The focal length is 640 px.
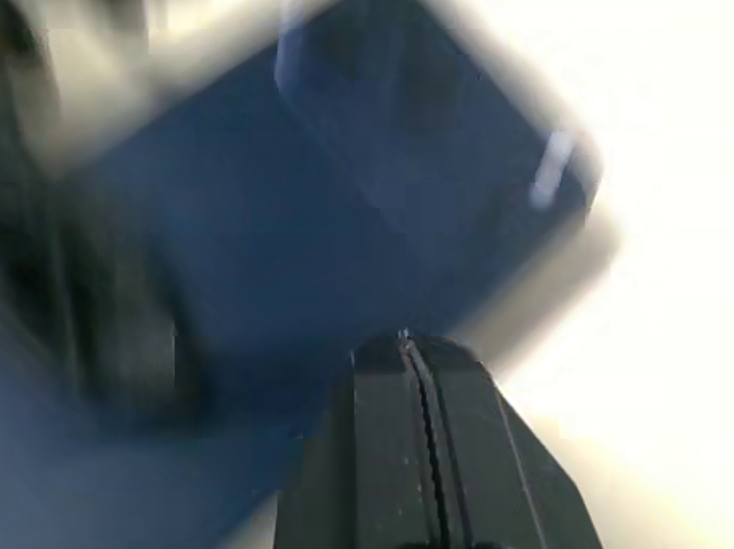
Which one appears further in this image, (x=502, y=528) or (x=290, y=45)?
(x=290, y=45)

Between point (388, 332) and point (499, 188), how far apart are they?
0.138ft

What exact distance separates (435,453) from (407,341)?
0.96 inches

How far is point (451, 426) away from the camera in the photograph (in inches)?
2.61

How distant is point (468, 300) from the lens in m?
0.123

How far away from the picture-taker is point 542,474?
2.57 inches

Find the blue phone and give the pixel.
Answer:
(209, 245)

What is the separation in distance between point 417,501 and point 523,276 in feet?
0.256

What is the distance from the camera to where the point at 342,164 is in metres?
0.130

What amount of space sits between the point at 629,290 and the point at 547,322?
0.020 metres

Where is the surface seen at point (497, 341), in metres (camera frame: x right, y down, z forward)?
(0.026, 0.013, 0.125)

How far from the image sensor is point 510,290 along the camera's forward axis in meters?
0.128

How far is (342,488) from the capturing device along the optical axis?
6.1cm

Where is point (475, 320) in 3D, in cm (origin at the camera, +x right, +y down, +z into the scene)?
(2.1, 0.9, 12.2)

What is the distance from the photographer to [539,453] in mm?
68

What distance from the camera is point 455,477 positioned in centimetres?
6.2

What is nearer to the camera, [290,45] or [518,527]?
[518,527]
